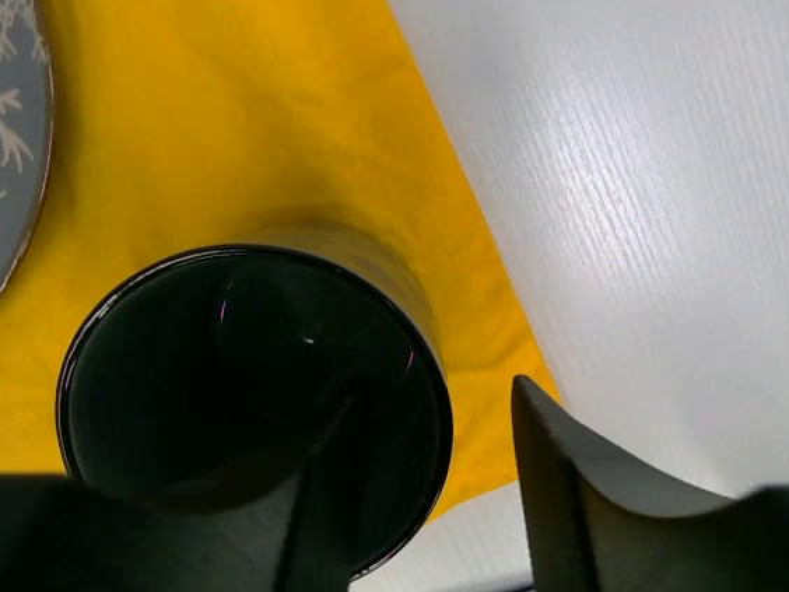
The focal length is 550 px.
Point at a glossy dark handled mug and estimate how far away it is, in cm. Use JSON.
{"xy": [213, 371], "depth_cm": 18.4}
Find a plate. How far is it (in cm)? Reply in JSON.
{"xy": [25, 88], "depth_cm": 16.5}
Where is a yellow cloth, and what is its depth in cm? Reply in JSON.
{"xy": [225, 114], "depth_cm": 18.2}
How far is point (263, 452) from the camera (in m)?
0.093
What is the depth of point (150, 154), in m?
0.184
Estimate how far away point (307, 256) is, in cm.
11.6
